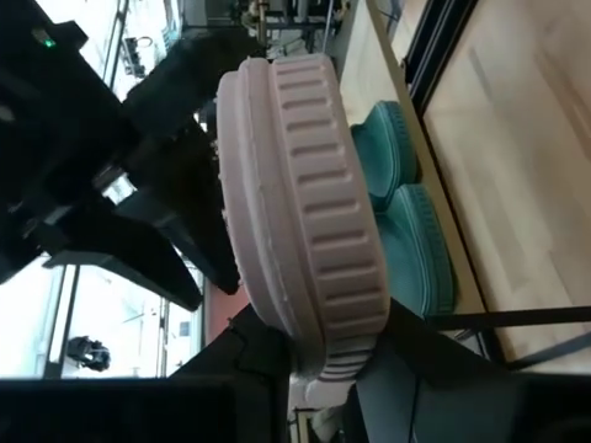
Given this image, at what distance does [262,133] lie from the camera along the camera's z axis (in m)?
0.07

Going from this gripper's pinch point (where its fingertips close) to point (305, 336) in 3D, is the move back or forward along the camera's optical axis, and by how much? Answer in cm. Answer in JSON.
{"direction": "back", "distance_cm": 3.7}

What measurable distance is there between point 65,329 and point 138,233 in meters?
2.80

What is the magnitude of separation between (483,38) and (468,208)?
211 millimetres

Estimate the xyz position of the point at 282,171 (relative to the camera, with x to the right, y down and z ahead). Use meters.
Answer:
(-0.002, -0.009, 0.071)

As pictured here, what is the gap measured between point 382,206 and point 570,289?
197 millimetres

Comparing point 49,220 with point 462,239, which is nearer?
point 49,220

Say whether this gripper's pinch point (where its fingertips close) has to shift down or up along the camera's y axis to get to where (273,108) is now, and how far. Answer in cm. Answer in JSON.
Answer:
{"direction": "up", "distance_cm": 4.2}

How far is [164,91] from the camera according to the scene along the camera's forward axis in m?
0.13

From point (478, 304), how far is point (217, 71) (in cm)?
23.6

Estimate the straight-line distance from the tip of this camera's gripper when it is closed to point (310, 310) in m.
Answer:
0.04

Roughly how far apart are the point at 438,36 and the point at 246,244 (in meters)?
0.58

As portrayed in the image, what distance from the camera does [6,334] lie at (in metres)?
2.97

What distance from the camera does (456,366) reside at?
62 millimetres

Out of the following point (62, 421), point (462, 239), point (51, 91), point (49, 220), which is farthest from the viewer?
point (462, 239)

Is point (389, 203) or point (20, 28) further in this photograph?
point (389, 203)

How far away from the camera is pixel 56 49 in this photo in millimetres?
157

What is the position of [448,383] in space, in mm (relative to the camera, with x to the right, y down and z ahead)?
(20, 22, 54)

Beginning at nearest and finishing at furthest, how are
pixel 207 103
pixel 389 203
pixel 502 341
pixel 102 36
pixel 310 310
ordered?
pixel 310 310 < pixel 207 103 < pixel 389 203 < pixel 502 341 < pixel 102 36

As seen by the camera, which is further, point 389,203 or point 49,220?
point 389,203

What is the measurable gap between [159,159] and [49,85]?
50 millimetres

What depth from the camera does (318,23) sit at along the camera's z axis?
4.33 meters

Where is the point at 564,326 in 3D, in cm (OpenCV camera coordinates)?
(25.5, 10.0, 38.5)

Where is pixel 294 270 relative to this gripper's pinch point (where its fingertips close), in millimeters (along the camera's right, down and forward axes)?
(-6, -12, -41)

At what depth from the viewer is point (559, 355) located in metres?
0.39

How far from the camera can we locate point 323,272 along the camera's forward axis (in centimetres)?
6.7

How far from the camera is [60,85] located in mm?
155
